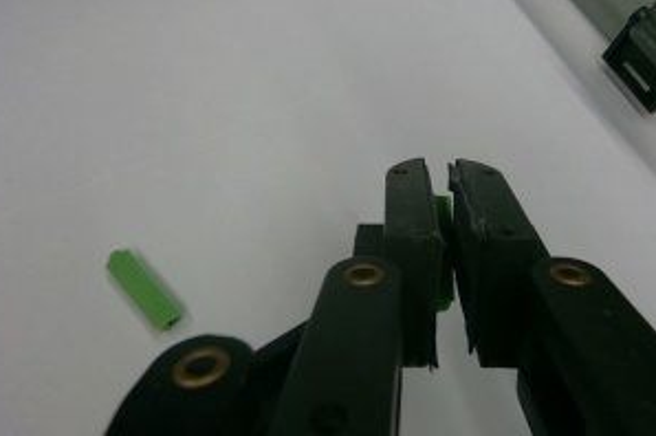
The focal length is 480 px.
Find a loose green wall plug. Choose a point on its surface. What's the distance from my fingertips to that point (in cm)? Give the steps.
Where the fingertips would meet: pixel (437, 199), depth ≈ 11.2 cm
Loose green wall plug: pixel (141, 291), depth ≈ 12.5 cm
Forward = object depth - fingertip depth = 12.5 - 11.2 = 1.3 cm
Right of the fingertips ≈ -7.6 cm
Down from the fingertips ≈ 2.5 cm
Total distance = √(forward² + right² + down²) = √(1.3² + (-7.6)² + 2.5²) = 8.1 cm
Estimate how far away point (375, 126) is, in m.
0.155
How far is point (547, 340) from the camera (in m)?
0.063
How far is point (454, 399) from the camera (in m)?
0.123
